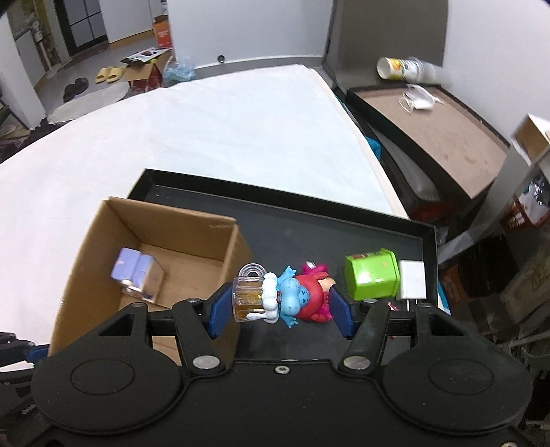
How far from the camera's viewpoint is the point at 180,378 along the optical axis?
0.049 m

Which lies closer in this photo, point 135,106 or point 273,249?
point 273,249

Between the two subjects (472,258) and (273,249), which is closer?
(273,249)

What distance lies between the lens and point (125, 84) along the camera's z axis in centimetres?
124.9

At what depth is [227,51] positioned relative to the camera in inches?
47.52

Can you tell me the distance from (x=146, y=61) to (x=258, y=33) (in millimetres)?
651

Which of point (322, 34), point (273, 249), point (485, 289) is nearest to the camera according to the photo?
point (273, 249)

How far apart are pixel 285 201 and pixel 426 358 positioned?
0.283 metres

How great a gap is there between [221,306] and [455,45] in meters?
0.953

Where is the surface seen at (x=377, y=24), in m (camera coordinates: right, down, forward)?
(0.261, -0.557, 0.494)

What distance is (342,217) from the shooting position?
0.328 metres

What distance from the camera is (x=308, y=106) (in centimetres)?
45.5

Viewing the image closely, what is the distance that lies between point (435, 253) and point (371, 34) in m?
0.607

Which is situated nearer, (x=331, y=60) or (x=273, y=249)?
(x=273, y=249)

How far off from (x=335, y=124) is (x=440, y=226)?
47.9cm

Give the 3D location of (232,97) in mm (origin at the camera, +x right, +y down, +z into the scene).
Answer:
(-99, -267, 465)

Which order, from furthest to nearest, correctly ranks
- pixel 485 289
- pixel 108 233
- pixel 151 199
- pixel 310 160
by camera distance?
pixel 485 289 → pixel 310 160 → pixel 151 199 → pixel 108 233

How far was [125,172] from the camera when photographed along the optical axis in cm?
36.6

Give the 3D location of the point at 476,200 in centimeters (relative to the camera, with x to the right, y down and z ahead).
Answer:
(33.7, -4.9, 35.0)

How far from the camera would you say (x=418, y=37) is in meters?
0.532

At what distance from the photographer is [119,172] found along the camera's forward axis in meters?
0.366

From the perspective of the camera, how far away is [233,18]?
3.377 ft

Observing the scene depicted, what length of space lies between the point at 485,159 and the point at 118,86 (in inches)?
75.41
